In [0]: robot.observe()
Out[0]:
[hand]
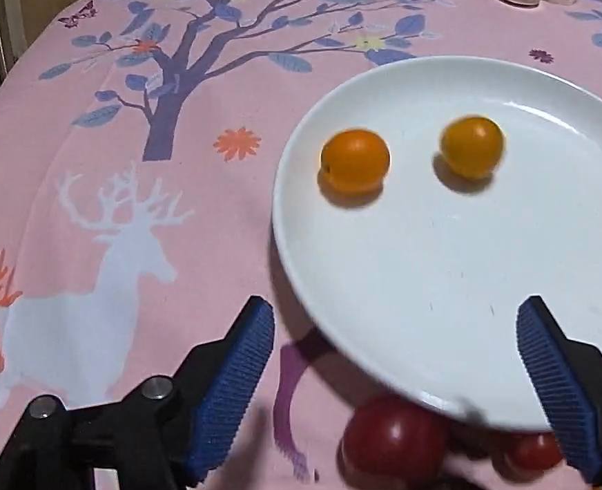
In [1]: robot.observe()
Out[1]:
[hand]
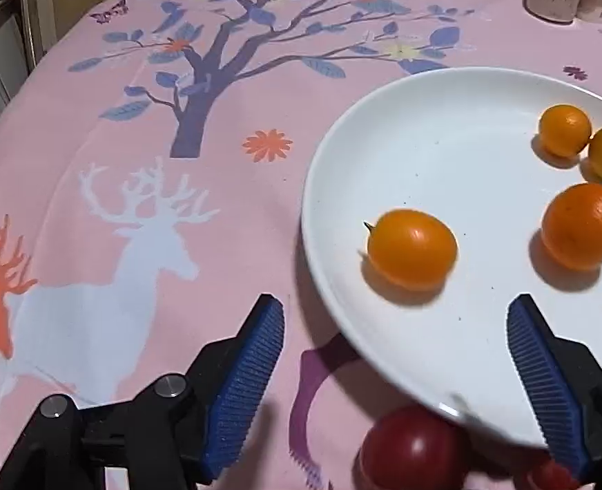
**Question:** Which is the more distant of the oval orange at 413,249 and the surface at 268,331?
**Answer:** oval orange at 413,249

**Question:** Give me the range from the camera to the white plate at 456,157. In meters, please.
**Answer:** 0.25

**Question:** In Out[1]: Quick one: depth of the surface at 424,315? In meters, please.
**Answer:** 0.19

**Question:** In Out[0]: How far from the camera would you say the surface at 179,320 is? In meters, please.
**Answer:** 0.21

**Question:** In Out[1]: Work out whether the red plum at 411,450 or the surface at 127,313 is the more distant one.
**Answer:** surface at 127,313

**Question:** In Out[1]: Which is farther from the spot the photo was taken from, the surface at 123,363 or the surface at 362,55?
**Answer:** surface at 362,55

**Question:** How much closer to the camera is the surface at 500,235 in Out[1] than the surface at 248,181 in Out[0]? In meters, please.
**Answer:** 0.05

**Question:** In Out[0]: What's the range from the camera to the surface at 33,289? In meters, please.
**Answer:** 0.22

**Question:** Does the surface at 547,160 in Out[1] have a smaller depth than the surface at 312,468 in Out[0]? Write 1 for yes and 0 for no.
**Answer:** 0

